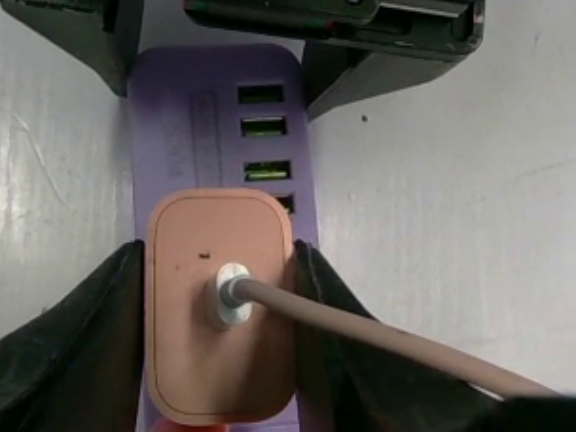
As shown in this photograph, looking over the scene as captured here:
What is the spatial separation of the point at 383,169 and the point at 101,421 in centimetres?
15.1

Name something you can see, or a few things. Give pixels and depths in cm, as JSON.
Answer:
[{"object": "lilac power strip", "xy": [199, 95], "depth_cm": 20.1}, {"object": "salmon-pink plug", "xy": [218, 326], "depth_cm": 13.5}]

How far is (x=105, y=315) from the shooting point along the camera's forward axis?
4.32 inches

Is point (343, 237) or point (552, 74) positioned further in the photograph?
point (552, 74)

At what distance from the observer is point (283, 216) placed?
0.142 m

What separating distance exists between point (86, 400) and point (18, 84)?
15.1 centimetres

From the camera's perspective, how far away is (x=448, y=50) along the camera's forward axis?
15.0 centimetres

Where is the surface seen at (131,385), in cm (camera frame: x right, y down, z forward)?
(-2.8, 3.0, 13.2)

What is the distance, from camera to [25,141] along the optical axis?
0.221 m

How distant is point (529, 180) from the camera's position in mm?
249

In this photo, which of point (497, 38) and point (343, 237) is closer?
point (343, 237)

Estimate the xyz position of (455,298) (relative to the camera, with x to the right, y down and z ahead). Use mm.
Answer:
(52, 25, 238)

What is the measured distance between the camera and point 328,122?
0.786ft

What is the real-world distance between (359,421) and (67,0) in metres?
0.110

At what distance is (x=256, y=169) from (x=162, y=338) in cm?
7.7

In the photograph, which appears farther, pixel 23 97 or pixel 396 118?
pixel 396 118

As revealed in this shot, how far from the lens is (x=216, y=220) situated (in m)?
0.139

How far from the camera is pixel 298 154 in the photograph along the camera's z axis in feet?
0.666
